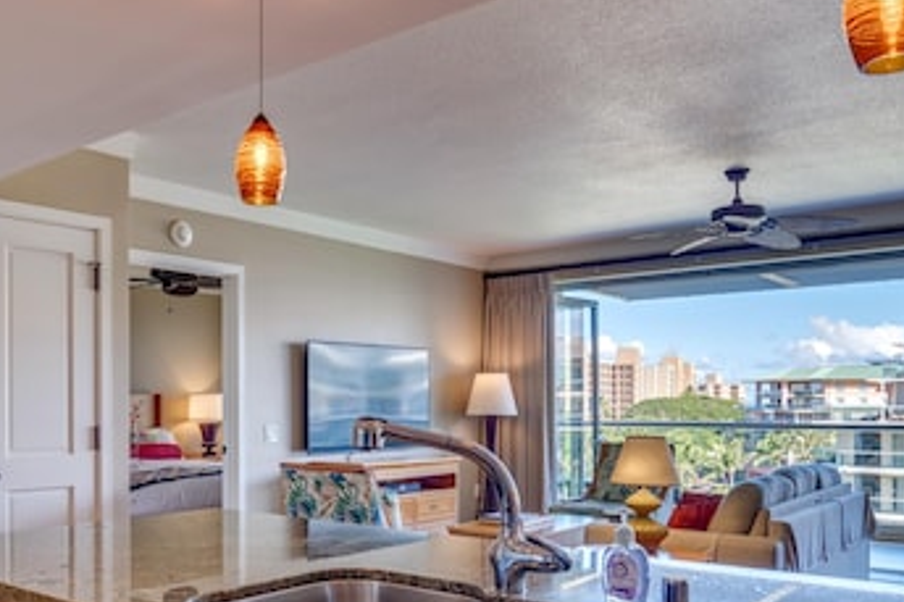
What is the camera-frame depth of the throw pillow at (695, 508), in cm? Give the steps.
Edge pixels: (668, 525), (722, 495)
True size across the view ≈ 30.3 cm
Size in the image = sqrt((722 - 668)^2 + (525 - 495)^2) = 62 px
Focal length ≈ 870 px
Depth = focal length * true size / size in the image = 870 * 30.3 / 62 = 425.2 cm
